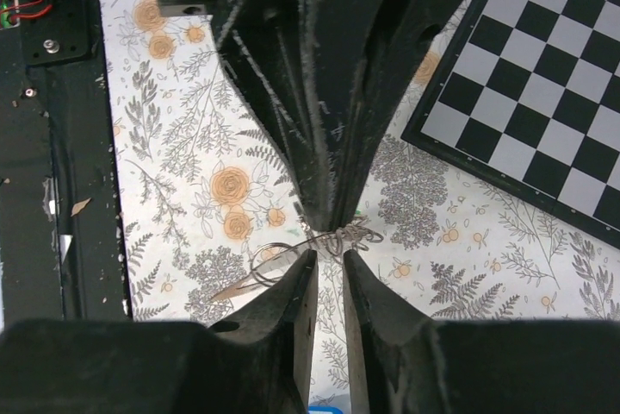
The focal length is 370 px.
How far ahead of your fingertips is the black-and-white checkerboard near x=554, y=109, counting only the way the gripper faces? (Unit: m)

Around 0.227 m forward.

How far do I need to slide sideways to line up with the black-and-white checkerboard near x=554, y=109? (Unit: m)

Best guess: 0.219 m to the right.

